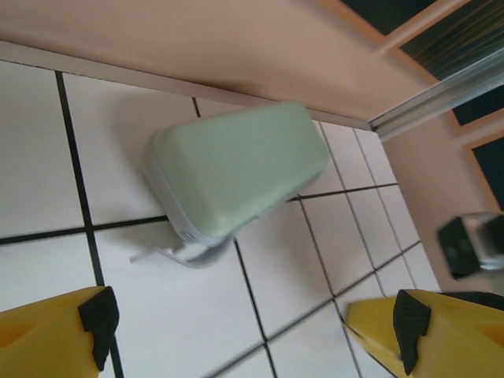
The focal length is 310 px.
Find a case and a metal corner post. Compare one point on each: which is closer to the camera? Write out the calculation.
Case: pixel (237, 168), depth ≈ 19.7 cm
Metal corner post: pixel (441, 90), depth ≈ 51.5 cm
Comparison: 19.7 < 51.5
Closer to the camera: case
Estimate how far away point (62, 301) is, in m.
0.08
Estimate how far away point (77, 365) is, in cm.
7.5
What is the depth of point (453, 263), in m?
0.23
